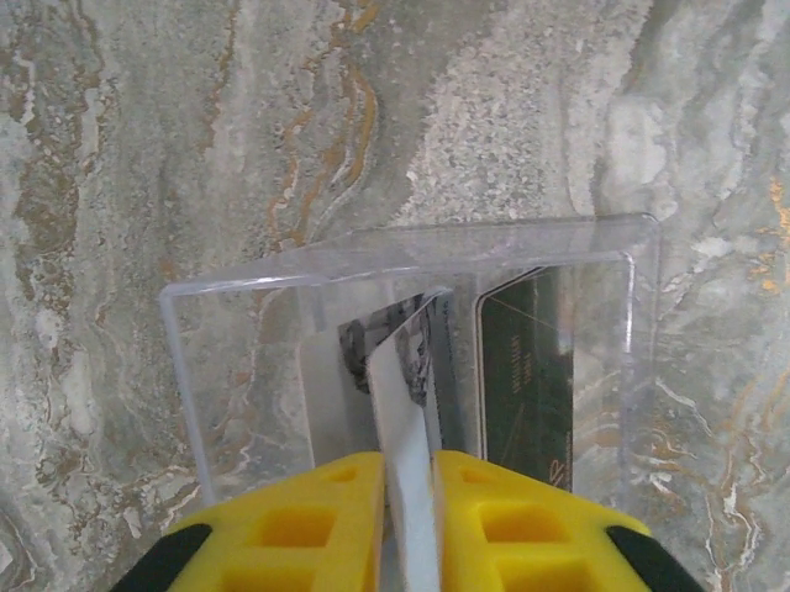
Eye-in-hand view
What is the forward (approach-axis) distance from the jaw tips to the dark green card at (x=523, y=370), in centimetres?
Estimated 3.3 cm.
how far is the dark green card at (x=523, y=370) off the gripper centerline, left or right, in centimetres?
It's 2.9 cm right.
